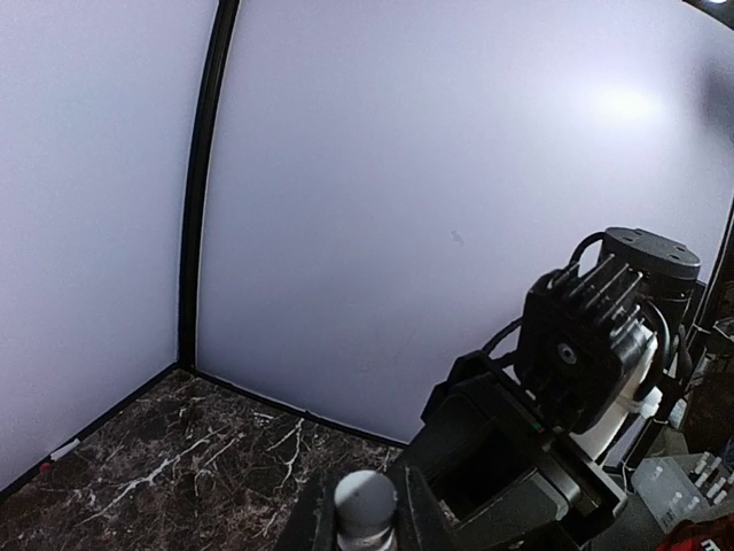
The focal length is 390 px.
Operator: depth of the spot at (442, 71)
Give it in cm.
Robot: 57.5 centimeters
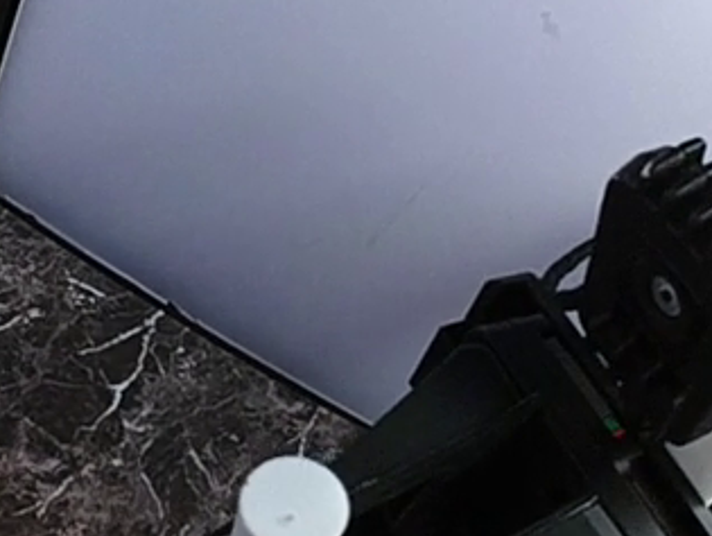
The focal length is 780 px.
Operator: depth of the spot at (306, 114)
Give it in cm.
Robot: 70.0 centimeters
